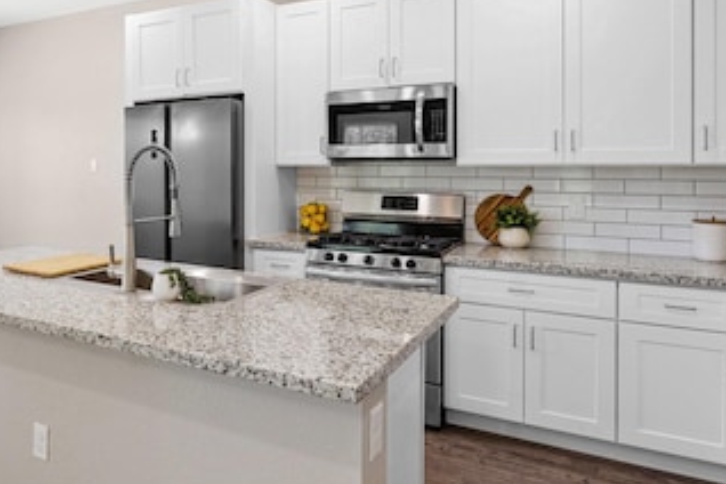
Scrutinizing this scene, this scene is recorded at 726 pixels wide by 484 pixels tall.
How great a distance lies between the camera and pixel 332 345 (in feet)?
5.43

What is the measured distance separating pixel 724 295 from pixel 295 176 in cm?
247

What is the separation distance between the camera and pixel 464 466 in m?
3.14

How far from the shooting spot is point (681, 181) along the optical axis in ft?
11.9

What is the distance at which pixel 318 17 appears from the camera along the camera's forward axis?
3.86 meters

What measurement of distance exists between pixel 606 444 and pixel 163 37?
11.2 feet

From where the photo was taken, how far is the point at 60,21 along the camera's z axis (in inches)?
204

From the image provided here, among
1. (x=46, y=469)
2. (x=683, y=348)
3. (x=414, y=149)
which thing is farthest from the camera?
(x=414, y=149)

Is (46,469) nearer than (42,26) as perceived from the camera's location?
Yes

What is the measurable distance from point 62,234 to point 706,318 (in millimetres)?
4742

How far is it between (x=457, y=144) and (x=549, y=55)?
2.09 ft

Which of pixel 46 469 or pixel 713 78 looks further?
pixel 713 78

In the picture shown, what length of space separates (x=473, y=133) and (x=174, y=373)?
235 centimetres

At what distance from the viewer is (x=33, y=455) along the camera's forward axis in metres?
2.07

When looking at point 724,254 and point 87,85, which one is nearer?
point 724,254

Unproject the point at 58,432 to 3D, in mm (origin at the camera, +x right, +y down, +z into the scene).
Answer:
(-997, 620, 2003)

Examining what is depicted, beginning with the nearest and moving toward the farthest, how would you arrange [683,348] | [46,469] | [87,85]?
[46,469]
[683,348]
[87,85]

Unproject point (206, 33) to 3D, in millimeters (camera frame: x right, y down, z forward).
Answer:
(-1005, -1343, 3886)

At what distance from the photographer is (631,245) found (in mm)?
3729

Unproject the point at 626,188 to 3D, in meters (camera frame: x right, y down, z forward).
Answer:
(1.35, -0.31, 3.71)

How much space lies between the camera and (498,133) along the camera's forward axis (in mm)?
3587

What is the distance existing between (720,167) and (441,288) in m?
1.45

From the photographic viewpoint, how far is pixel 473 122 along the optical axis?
11.9ft
